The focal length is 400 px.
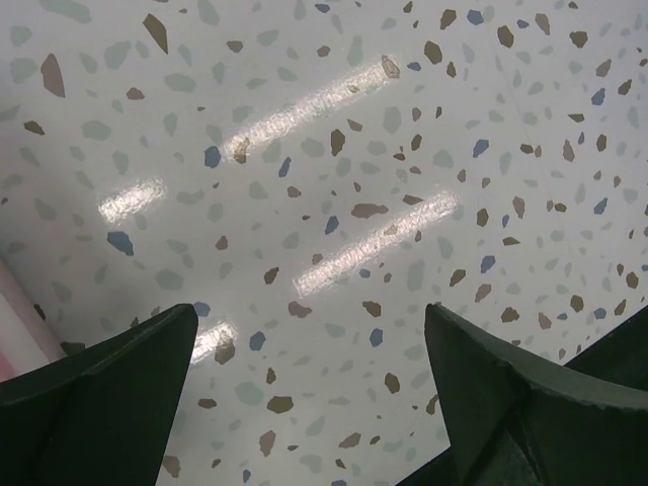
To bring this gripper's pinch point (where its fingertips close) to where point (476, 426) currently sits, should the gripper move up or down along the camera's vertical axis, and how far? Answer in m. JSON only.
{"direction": "down", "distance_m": 0.021}

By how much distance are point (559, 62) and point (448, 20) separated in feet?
0.378

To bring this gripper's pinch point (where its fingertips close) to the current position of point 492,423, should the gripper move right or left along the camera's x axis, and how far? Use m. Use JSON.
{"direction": "right", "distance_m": 0.045}

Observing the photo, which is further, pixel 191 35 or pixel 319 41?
pixel 319 41

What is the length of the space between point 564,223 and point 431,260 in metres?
0.142

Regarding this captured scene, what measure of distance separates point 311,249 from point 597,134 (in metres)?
0.295

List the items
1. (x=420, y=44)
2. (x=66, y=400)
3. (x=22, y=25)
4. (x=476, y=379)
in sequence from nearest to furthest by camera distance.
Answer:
(x=66, y=400) → (x=476, y=379) → (x=22, y=25) → (x=420, y=44)

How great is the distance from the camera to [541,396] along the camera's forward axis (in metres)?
0.069

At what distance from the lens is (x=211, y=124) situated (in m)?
0.285

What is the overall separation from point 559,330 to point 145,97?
415mm

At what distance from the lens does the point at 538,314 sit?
0.375 m

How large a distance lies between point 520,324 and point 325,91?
0.903ft

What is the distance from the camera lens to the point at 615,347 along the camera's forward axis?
400 millimetres

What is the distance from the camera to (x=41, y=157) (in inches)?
10.30

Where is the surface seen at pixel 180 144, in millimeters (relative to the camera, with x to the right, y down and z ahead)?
(-108, -73, 282)

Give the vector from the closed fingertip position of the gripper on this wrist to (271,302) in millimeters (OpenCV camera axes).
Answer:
(-38, 20, 162)

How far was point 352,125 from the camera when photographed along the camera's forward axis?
1.021ft

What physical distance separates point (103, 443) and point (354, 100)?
28.2 centimetres

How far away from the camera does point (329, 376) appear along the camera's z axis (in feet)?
1.082

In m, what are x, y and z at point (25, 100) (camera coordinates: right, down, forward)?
(-0.200, -0.095, 0.256)

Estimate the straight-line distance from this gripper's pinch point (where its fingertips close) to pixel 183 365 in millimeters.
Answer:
47

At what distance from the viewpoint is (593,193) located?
0.376 m

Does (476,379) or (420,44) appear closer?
(476,379)

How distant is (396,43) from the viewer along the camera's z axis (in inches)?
12.30

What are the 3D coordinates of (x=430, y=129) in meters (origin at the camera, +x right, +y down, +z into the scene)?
(0.083, -0.098, 0.328)

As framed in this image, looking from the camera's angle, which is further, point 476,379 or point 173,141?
point 173,141

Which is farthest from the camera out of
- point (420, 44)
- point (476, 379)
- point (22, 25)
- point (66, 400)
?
point (420, 44)
